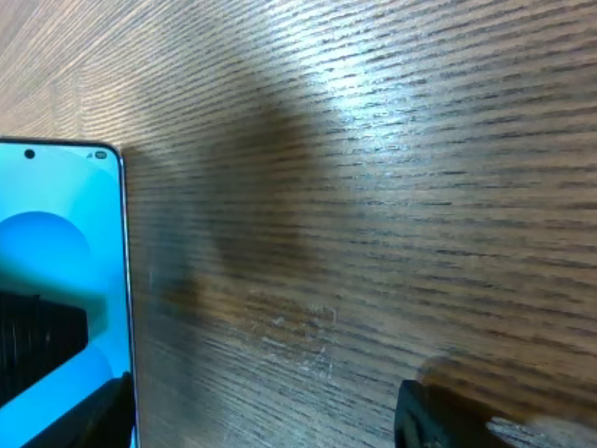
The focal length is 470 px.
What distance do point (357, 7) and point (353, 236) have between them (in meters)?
0.050

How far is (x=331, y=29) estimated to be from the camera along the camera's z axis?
0.109m

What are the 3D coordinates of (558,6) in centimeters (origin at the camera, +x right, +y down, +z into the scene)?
(4.1, -3.4, 7.7)

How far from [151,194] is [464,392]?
126 millimetres

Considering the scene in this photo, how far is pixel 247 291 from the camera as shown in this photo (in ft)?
0.442

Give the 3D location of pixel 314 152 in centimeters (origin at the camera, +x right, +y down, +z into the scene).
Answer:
(0.4, -1.7, 11.5)

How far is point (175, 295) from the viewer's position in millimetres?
163

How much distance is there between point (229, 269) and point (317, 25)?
72mm

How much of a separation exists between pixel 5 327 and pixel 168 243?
0.188ft

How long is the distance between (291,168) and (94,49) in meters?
0.135

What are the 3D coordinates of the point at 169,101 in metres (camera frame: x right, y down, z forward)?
(-0.045, -0.042, 0.160)

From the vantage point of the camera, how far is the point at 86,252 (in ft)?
0.550

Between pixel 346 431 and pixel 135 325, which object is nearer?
pixel 346 431

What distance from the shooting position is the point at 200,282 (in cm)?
15.2

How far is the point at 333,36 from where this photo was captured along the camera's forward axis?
109mm

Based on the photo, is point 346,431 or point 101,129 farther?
point 101,129

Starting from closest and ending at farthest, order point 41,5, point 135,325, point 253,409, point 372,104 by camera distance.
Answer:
point 372,104 → point 253,409 → point 135,325 → point 41,5

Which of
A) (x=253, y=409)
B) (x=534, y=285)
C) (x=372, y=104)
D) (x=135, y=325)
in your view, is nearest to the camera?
(x=534, y=285)

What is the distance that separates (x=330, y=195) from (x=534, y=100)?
0.153ft

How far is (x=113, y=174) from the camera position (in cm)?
17.4

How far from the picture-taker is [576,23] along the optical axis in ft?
0.248

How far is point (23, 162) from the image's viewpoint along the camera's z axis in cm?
15.3

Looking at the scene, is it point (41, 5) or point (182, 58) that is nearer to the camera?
point (182, 58)
